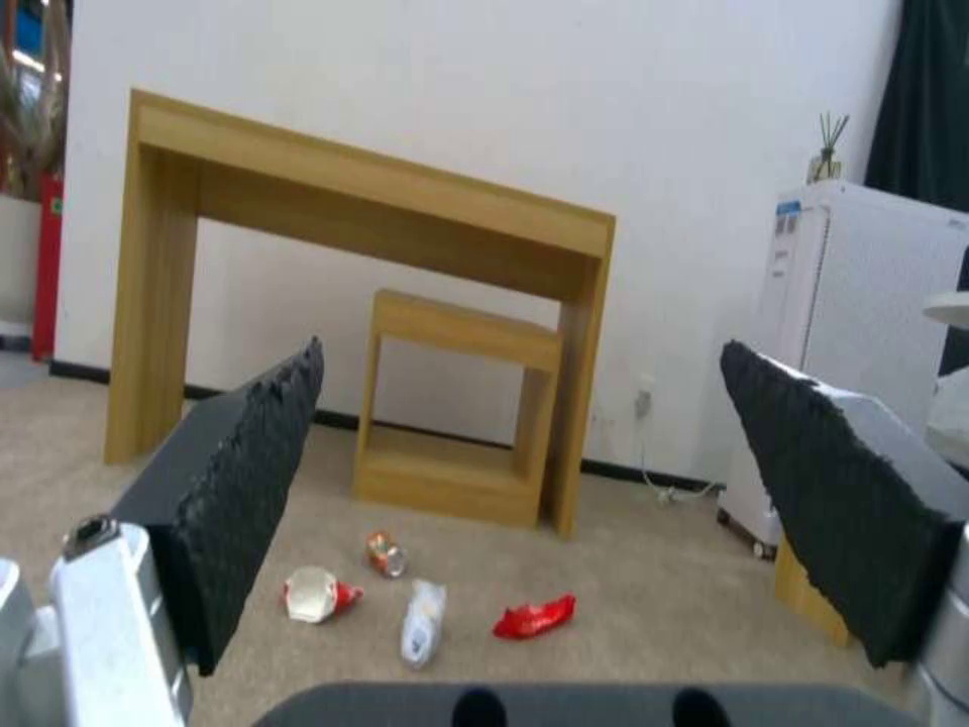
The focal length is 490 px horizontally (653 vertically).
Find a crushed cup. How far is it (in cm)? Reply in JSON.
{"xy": [315, 595], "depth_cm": 97.2}
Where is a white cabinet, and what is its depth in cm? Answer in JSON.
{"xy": [848, 333], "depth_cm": 163.2}
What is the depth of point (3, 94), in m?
2.01
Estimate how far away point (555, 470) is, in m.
1.60
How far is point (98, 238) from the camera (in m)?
1.84
